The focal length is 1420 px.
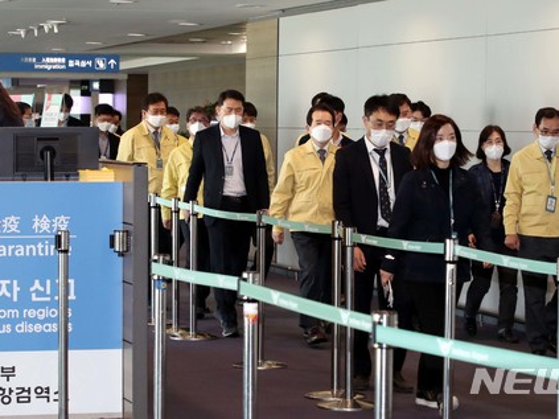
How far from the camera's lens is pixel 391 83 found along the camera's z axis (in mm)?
13145

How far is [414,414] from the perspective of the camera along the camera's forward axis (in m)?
7.76

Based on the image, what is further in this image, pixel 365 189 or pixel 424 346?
pixel 365 189

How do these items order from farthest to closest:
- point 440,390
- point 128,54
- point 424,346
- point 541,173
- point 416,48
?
point 128,54 > point 416,48 > point 541,173 > point 440,390 > point 424,346

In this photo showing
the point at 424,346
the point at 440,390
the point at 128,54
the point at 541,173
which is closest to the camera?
the point at 424,346

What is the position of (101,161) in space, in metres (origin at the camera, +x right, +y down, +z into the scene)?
(-0.98, -0.26, 7.83)

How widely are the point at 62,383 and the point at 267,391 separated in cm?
222

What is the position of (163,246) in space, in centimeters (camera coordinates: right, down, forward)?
(-98, 31, 1200)

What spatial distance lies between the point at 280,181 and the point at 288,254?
17.8 ft

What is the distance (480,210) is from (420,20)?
5123 mm

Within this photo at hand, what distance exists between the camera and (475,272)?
434 inches

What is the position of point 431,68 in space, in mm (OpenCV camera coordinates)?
(1322, -1230, 12418)

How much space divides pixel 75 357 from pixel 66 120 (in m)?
8.24

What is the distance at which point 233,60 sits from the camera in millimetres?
27580

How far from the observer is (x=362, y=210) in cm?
853

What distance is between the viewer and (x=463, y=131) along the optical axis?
39.3 feet

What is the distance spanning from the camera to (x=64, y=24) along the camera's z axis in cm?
1847

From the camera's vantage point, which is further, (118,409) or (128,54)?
(128,54)

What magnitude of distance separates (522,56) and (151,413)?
5146 millimetres

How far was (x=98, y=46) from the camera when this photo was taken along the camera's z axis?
24.0 m

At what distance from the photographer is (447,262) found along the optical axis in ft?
23.1

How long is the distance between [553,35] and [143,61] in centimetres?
2101

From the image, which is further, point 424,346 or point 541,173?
point 541,173
